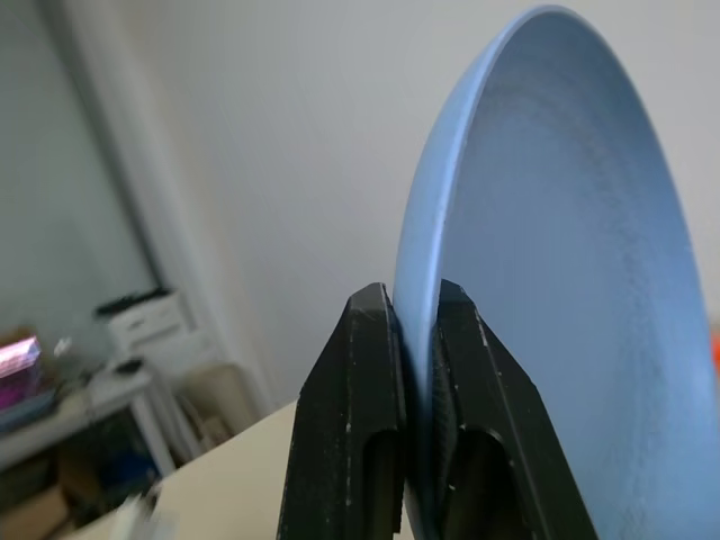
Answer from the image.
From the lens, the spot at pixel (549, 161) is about 15.3 centimeters away.
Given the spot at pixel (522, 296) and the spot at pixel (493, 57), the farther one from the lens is the spot at pixel (522, 296).
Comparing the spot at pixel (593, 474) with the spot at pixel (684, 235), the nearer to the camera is the spot at pixel (593, 474).
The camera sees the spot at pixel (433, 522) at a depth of 6.6 centimeters.
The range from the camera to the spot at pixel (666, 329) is 19.5 centimeters.
